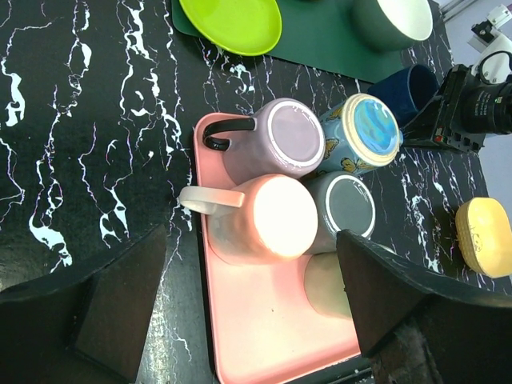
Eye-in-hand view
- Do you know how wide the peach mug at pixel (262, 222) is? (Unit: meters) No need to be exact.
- About 0.07 m
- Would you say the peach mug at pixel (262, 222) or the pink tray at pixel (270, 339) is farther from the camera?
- The pink tray
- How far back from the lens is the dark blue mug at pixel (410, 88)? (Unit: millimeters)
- About 475 mm
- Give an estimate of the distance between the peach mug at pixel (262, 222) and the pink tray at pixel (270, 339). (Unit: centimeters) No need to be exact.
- About 16 cm
